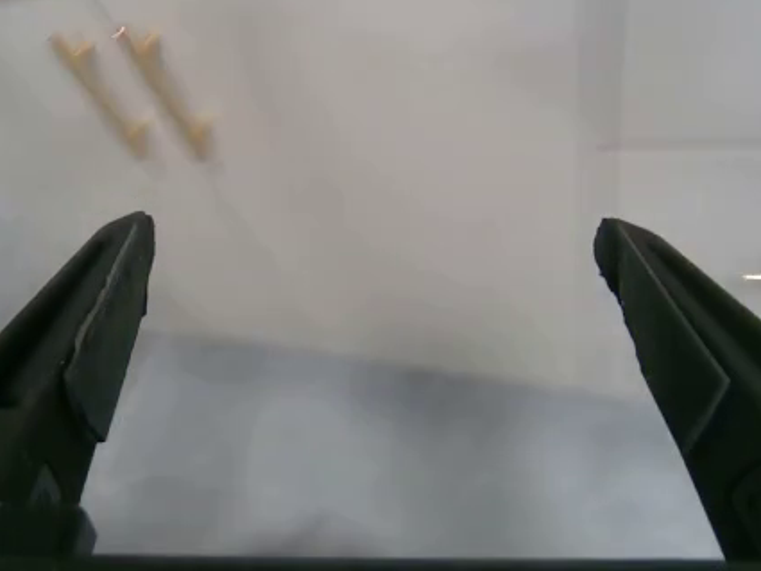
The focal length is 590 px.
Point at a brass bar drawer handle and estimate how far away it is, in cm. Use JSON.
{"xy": [74, 54], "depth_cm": 54.3}
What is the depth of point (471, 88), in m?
0.460
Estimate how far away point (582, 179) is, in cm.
50.0
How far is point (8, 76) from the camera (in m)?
0.614
